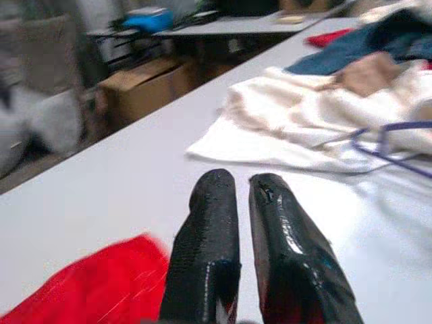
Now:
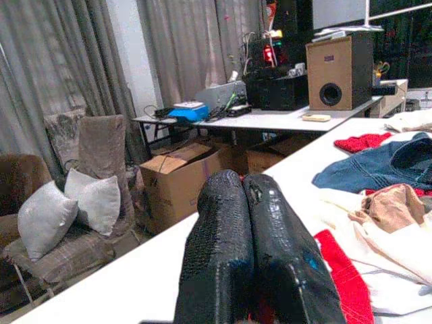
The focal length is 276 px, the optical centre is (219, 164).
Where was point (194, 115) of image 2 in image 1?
[155, 23]
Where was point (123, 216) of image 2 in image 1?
[85, 136]
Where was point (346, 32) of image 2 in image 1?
out of view
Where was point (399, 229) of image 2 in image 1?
[373, 96]
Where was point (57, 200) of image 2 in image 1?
[3, 120]
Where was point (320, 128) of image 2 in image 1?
[292, 29]
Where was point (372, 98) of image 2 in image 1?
[346, 1]
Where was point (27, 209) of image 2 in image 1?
out of view
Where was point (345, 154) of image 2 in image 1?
[318, 50]
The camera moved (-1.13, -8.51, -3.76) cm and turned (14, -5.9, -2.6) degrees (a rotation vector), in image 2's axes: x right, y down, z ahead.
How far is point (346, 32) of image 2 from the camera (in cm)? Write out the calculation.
In image 1: out of view, so can't triangulate
Estimated depth ≈ 121.1 cm
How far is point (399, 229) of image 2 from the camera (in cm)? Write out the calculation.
In image 1: (373, 96)
Lens distortion: small
Corrected for the turn = (373, 96) rotated by (-14, 5.9, 2.6) degrees = (409, 171)
Disparity in y = 171 − 229 = -58 px
Pixels from centre = 171 − 164 = 7 px
Depth = (focal length × move down − pixels from centre × move ahead) / disparity = (276 × (-8.51) − 7 × (-3.76)) / (-58) = (-2348.76 − (-26.32)) / (-58) = -2322.44 / (-58) = 40.0 cm
